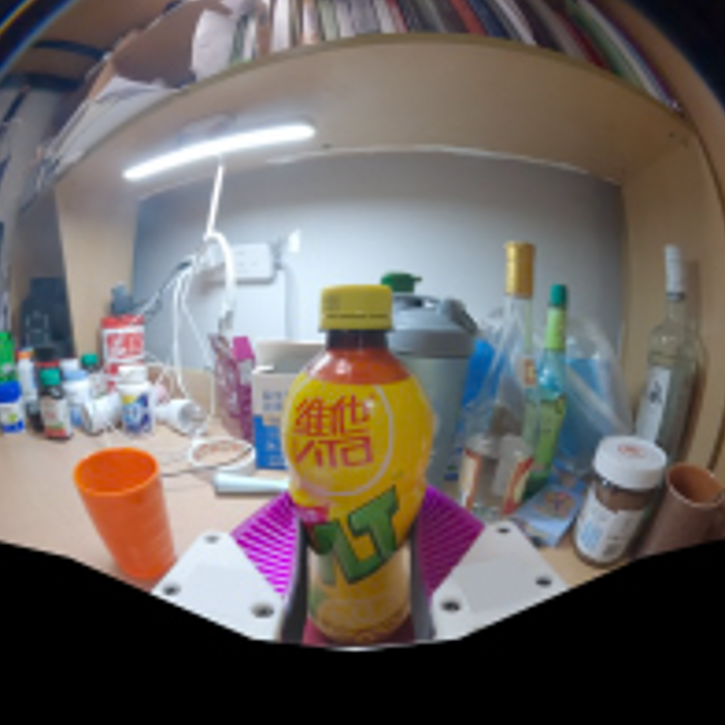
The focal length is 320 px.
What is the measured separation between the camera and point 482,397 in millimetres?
288

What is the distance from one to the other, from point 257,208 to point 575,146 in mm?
608

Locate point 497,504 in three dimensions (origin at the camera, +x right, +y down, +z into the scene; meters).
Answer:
(0.133, 0.140, 0.276)

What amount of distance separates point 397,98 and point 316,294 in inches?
16.11

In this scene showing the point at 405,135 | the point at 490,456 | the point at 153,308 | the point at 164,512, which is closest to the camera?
the point at 164,512

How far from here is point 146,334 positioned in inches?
27.23

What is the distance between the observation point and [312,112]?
301 millimetres

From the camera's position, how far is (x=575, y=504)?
0.27 metres

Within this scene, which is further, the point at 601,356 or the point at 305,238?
the point at 305,238

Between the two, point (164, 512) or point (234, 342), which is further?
point (234, 342)

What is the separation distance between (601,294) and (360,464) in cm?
65.2

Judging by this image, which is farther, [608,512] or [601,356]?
[601,356]

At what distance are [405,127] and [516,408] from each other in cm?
36.5

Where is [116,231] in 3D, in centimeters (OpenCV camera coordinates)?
(-54.0, -28.6, 50.6)

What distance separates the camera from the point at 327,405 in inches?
3.54

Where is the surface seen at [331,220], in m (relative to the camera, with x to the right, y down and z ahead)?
(-0.061, -0.277, 0.585)

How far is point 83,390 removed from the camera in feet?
1.29

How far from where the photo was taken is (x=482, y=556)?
0.08 m

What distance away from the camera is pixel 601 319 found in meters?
0.51

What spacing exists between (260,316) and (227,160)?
1.073 ft

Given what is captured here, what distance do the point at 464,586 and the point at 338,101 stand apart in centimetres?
41.6

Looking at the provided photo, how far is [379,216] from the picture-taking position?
0.57 m

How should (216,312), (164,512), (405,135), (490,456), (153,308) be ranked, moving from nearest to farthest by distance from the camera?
(164,512), (490,456), (405,135), (153,308), (216,312)
